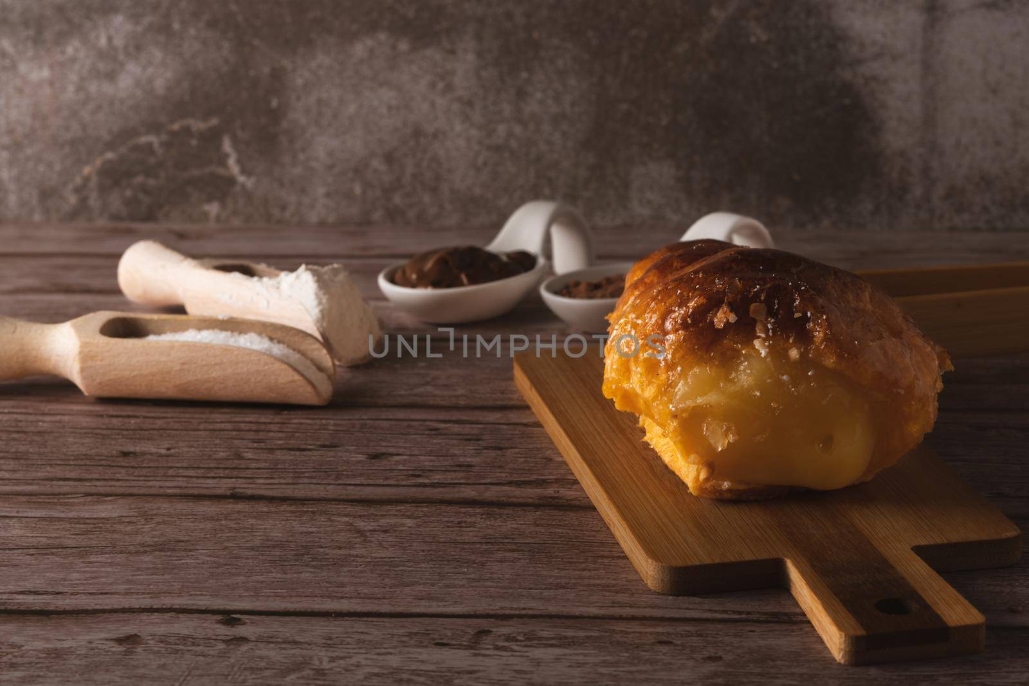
### Identify the one closer to the camera: the cream-filled pastry @ 766,370 or the small white bowl @ 509,289. Format: JSON
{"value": "cream-filled pastry"}

### For this image, determine the depth of the wooden cutting board. Report lengths in mm. Format: JSON
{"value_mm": 437}

### Planning a pinch grasp on the cream-filled pastry @ 766,370: how wide is it, in mm? Format: JSON
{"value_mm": 96}

### How far from the cream-filled pastry @ 766,370 is the wooden scoop @ 254,294, in mm? Format: JSON
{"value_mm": 262}

### how far between the small white bowl @ 509,289 and the wooden cutting board @ 790,534
Report lengths in mm. Format: JSON
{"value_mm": 268}

### Estimate the camera's range to the wooden scoop @ 254,294. Report lengths in mm. Format: JSON
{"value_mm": 636}

